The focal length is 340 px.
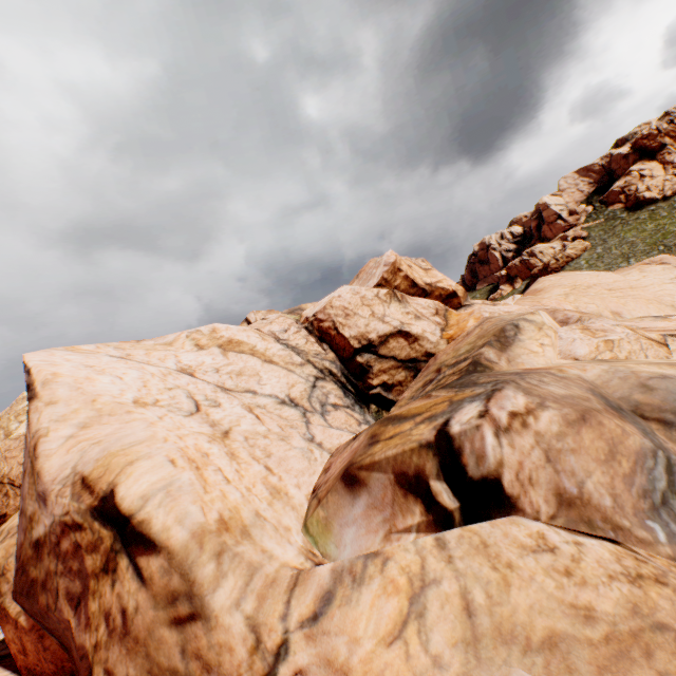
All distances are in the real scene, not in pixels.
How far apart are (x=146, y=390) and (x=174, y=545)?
649 centimetres

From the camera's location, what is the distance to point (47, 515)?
6.93 m

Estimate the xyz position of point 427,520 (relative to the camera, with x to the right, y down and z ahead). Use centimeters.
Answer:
(175, 358, 664)

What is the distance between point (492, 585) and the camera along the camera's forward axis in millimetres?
5199

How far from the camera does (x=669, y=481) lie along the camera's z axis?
252 inches

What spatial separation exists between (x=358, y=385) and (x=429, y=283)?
9.74m

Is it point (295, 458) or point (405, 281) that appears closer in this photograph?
point (295, 458)

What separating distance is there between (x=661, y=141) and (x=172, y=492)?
92.9m

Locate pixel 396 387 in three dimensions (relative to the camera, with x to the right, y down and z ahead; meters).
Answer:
(3.16, 2.65, 18.20)

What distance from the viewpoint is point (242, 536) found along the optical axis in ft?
20.7

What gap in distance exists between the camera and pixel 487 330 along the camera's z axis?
13047mm

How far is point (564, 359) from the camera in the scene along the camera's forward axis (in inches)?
475

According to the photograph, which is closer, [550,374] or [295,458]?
[550,374]

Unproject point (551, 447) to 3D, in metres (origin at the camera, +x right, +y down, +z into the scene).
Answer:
(4.08, 2.09, 6.45)

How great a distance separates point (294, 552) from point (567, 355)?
11.2 m

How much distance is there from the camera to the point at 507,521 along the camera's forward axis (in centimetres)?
627

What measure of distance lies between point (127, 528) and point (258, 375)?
9805mm

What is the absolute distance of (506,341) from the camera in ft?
37.8

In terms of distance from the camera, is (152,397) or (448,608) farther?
(152,397)

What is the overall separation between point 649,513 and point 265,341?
51.0 ft

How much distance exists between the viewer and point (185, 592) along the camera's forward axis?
538 cm

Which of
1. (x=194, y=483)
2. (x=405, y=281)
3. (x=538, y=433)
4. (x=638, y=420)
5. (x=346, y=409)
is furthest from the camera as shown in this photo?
(x=405, y=281)

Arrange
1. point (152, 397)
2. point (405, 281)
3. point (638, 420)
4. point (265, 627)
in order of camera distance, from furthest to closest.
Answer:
1. point (405, 281)
2. point (152, 397)
3. point (638, 420)
4. point (265, 627)
